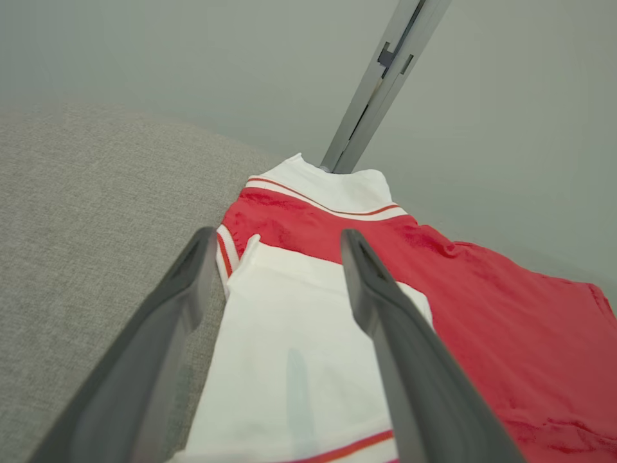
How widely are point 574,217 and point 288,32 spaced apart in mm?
770

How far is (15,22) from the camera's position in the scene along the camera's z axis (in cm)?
49.7

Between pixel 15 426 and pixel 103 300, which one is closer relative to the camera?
pixel 15 426

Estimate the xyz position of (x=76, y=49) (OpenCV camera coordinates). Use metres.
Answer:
(-0.450, -0.357, 0.533)

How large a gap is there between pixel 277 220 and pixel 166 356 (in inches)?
6.54

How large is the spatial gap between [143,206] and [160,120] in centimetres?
16.7

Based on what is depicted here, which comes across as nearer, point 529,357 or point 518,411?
point 518,411

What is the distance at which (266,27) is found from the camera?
531 millimetres

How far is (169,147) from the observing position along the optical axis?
278 millimetres

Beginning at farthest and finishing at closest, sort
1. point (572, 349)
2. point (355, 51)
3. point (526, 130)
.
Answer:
point (526, 130) → point (355, 51) → point (572, 349)

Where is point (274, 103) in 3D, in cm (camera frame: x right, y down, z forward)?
(-6.8, -25.8, 61.3)

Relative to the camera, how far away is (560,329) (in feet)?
0.967

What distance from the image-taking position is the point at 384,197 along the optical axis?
1.063 ft

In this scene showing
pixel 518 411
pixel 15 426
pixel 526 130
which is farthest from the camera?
pixel 526 130

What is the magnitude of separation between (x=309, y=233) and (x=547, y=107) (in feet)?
2.126

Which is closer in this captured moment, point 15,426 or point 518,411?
point 15,426

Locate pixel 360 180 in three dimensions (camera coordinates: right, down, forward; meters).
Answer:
(0.056, -0.056, 0.347)

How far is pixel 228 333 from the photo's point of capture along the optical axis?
153 mm

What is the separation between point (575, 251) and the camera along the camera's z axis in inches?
33.63

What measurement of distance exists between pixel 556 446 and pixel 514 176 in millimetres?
654

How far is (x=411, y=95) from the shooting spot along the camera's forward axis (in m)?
0.612

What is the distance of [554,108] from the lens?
63.0cm

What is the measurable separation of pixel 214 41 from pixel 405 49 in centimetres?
34.4
